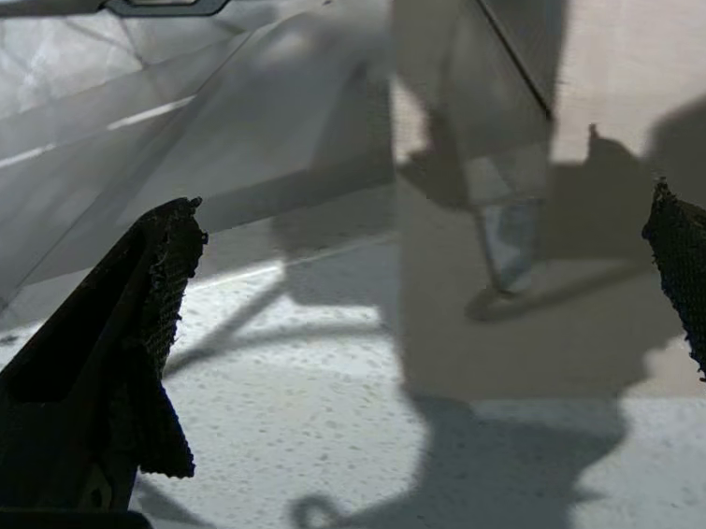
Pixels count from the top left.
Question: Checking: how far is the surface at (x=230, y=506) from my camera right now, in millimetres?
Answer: 299 millimetres

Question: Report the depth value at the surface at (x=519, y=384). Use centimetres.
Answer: 24 centimetres

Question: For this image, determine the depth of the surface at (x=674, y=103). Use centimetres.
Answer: 17 centimetres

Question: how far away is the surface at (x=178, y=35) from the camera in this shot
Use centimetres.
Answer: 94 centimetres

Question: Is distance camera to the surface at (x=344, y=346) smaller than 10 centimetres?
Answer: No

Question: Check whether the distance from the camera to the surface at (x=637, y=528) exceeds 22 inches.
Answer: No

